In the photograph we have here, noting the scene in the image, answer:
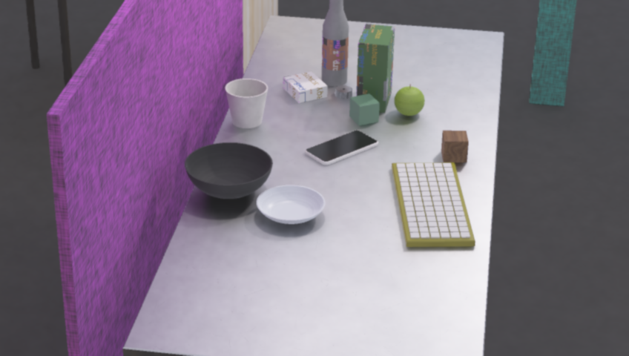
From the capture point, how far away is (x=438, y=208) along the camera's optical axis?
2.66m

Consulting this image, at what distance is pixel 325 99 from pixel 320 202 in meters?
0.48

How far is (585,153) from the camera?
432.8 centimetres

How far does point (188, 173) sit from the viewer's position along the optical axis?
2683 mm

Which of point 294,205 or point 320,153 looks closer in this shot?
point 294,205

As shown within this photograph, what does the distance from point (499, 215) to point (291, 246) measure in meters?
1.55

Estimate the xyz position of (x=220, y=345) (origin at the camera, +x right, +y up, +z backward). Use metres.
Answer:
(-0.157, -0.281, -2.293)

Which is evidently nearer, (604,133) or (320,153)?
(320,153)

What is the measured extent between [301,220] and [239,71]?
3.399ft

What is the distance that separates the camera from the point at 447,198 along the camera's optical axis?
2691mm

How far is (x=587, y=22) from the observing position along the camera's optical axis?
5.23 m

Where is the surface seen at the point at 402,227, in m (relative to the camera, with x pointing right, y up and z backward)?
(0.168, -0.094, -2.627)

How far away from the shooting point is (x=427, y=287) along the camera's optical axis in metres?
2.45

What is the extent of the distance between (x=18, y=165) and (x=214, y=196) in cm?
168.6

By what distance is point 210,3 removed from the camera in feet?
10.19

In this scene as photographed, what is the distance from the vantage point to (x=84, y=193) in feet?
7.33
